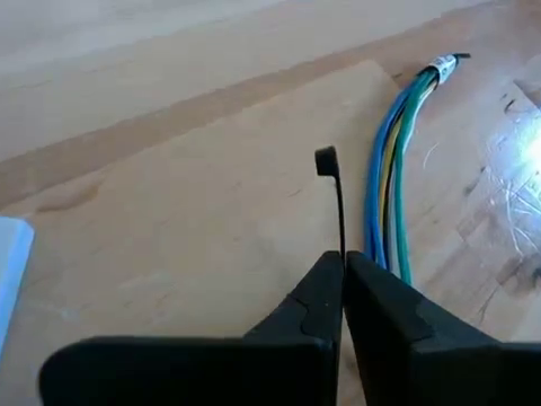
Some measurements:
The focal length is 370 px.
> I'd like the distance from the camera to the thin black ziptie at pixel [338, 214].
13.7cm
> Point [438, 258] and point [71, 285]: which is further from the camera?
point [438, 258]
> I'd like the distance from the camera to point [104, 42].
14.1cm
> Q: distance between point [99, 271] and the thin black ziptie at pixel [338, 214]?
8.2cm
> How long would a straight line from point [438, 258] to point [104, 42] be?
15.3cm
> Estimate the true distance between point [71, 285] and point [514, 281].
16.4cm
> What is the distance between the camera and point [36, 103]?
12.5cm
